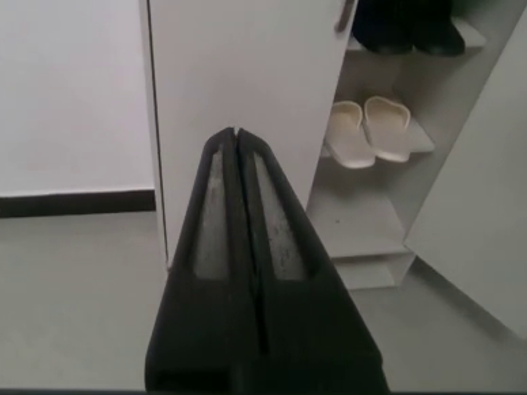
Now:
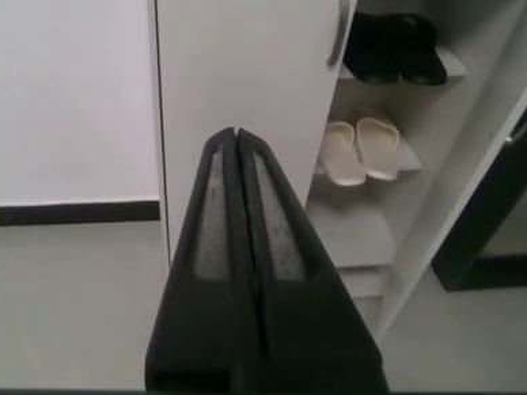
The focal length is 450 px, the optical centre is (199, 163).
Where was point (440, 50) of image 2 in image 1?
[456, 20]
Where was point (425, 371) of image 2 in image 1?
[438, 364]
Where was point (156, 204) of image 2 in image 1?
[152, 193]
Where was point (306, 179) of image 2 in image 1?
[311, 164]
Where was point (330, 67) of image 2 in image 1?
[339, 33]
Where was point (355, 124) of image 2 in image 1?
[363, 103]
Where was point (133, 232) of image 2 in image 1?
[130, 223]
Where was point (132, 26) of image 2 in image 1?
[124, 1]
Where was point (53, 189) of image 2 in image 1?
[45, 178]
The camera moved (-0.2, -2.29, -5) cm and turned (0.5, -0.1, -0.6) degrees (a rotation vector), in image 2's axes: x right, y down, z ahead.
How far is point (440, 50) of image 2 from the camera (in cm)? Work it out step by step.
Same point in image 1: (456, 20)
Lens distortion: small
With the camera's turn undone = (456, 20) rotated by (-0.5, 0.1, 0.6) degrees = (458, 27)
Disparity in y = 27 - 50 = -23 px
Pixels from centre = 27 - 163 = -136 px
Depth = (focal length · move down - pixels from centre · move ahead) / disparity = (450 · (-2.29) - (-136) · (-5)) / (-23) = (-1030.5 - 680) / (-23) = -1710.5 / (-23) = 74.4 cm
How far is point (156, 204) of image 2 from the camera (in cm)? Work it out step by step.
Same point in image 1: (152, 193)
Lens distortion: small
With the camera's turn undone = (152, 193) rotated by (-0.5, 0.1, 0.6) degrees = (152, 196)
Disparity in y = 196 - 204 = -8 px, too small to triangulate
Estimated depth ≈ 112.5 cm
